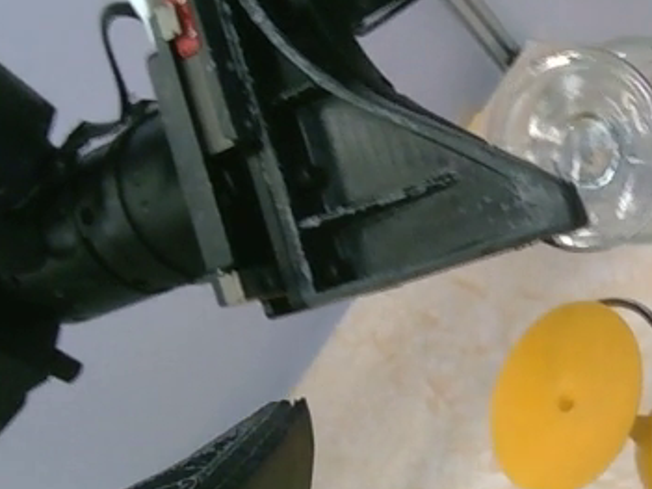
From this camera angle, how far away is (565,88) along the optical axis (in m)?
0.218

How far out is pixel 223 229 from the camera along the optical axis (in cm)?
23.9

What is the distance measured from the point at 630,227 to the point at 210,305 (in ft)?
2.585

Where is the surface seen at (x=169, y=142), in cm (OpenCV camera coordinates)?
(-4.3, -2.9, 24.6)

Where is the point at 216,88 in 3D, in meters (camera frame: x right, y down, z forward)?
(-0.029, -0.043, 0.239)

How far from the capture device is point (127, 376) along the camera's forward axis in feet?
3.085

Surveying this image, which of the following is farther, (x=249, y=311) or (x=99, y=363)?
(x=249, y=311)

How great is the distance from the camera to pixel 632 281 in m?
0.699

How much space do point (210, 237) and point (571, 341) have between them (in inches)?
5.56

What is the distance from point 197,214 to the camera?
0.797 ft

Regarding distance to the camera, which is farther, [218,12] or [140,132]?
[140,132]

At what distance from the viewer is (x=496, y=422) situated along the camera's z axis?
0.302 m

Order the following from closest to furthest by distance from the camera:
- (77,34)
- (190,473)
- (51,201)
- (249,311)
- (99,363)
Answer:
(190,473) → (51,201) → (77,34) → (99,363) → (249,311)

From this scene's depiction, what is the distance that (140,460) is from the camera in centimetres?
97.1

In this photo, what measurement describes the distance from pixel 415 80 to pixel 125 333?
0.454m

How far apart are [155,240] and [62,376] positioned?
3.44 inches

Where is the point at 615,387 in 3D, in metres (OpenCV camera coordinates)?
(0.103, 0.051, 0.271)

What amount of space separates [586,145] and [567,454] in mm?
119

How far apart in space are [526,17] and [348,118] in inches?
31.68

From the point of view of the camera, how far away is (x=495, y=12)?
1.011 metres

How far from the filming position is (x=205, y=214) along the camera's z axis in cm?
24.1

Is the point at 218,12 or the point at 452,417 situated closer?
the point at 218,12

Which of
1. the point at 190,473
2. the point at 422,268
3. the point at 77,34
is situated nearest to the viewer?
the point at 190,473
